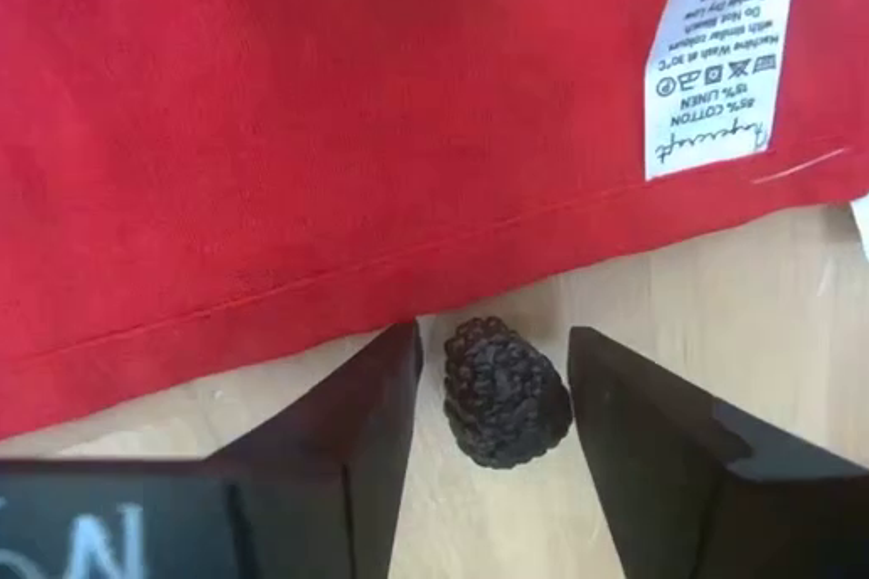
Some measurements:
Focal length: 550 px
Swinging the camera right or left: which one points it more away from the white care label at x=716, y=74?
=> left
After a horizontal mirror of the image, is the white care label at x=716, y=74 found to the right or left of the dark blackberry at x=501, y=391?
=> left
